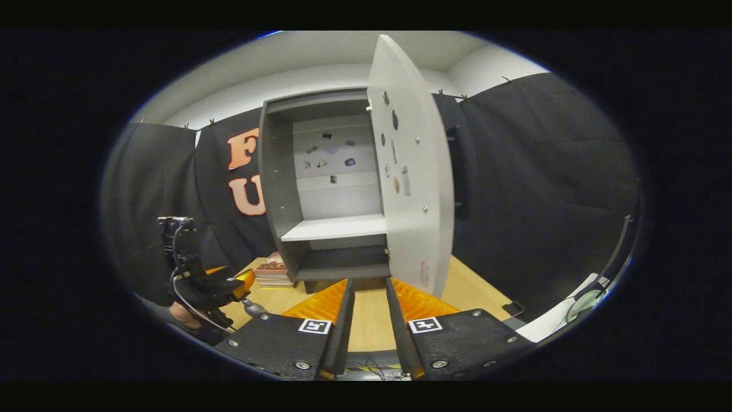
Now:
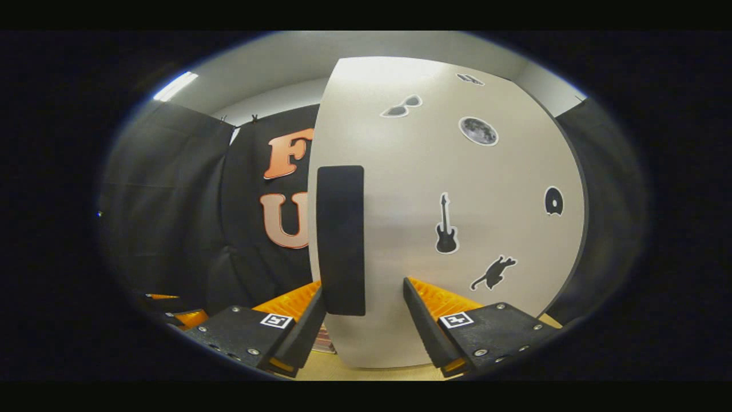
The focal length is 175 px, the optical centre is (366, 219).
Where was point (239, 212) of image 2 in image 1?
[215, 197]
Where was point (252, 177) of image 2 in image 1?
[219, 169]
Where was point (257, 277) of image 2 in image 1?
[236, 248]
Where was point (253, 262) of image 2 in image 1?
[231, 235]
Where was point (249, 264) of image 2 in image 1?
[228, 238]
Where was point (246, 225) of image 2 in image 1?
[221, 207]
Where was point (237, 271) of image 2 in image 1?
[220, 248]
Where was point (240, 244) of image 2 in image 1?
[219, 223]
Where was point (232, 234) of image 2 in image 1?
[212, 218]
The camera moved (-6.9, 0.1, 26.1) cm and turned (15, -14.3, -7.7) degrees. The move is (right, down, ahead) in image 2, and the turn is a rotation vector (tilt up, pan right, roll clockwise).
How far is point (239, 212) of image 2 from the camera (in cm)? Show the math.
In image 1: (215, 197)
Lens distortion: too large to triangulate
Depth by eye ~ 69.6 cm
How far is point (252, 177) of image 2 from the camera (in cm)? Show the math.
In image 1: (219, 169)
Lens distortion: too large to triangulate
Depth by eye ~ 73.0 cm
